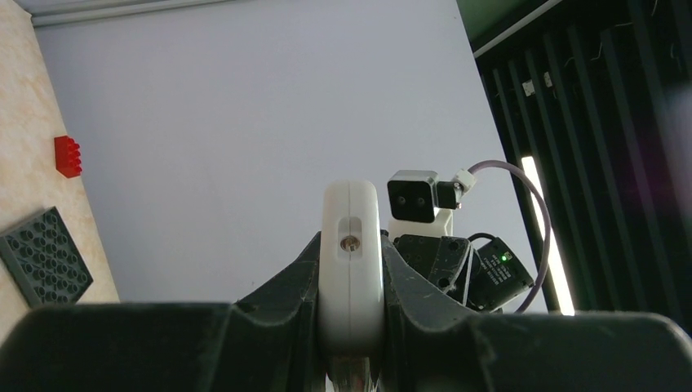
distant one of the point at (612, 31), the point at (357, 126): The point at (612, 31)
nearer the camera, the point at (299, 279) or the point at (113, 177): The point at (299, 279)
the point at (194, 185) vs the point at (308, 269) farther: The point at (194, 185)
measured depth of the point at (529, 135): 2306 mm
